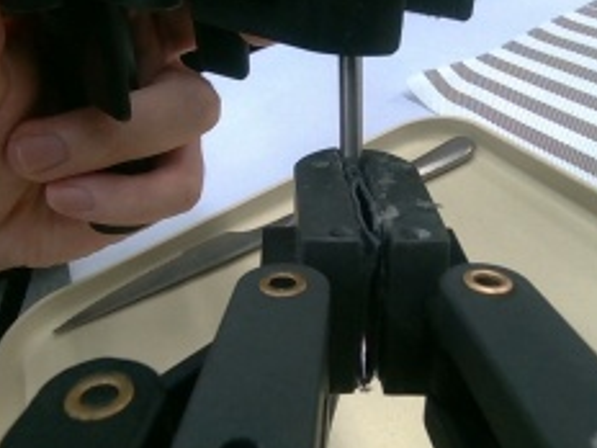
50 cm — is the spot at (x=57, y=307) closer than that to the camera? yes
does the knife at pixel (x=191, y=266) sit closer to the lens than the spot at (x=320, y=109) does yes
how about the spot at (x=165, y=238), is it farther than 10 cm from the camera yes
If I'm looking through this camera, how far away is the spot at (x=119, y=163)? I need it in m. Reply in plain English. Along the camera's viewing axis, the spot at (x=119, y=163) is 0.171 m out.
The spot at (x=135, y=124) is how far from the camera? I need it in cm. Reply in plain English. The spot at (x=135, y=124) lies at roughly 16.0 cm from the camera.
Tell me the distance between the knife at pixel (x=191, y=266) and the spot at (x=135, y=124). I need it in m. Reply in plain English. The knife at pixel (x=191, y=266) and the spot at (x=135, y=124) are 0.124 m apart.
